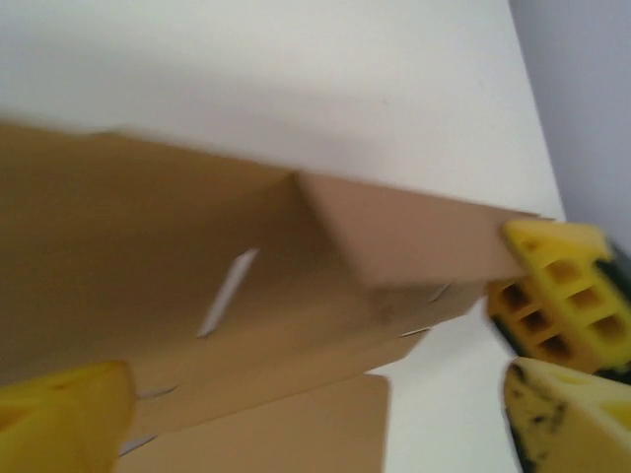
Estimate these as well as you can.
<question>Need to know the nearer one: pixel (391, 421) or pixel (443, 239).</question>
<answer>Pixel (443, 239).</answer>
<question>How much farther away does pixel (155, 44) sit than pixel (598, 295) in centimetres?</question>
<answer>10.5 centimeters.</answer>
<question>Is pixel (413, 49) or is pixel (20, 106) the farther one from the camera?</question>
<answer>Pixel (413, 49).</answer>
<question>Distance of pixel (517, 190) from the lens in centimetres?</question>
<answer>51.4 centimeters.</answer>
<question>Kindly provide the distance between pixel (517, 190) and pixel (155, 44). [centimetres]</question>
<answer>46.5 centimeters.</answer>
<question>What's the spatial distance between pixel (20, 106) and pixel (598, 295) in centimetres?</question>
<answer>28.3 centimeters.</answer>
